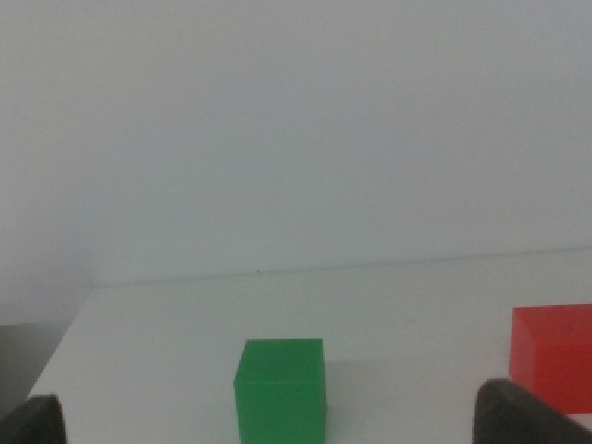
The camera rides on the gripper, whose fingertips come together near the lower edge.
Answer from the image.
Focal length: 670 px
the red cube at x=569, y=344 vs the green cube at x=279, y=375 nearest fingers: the green cube
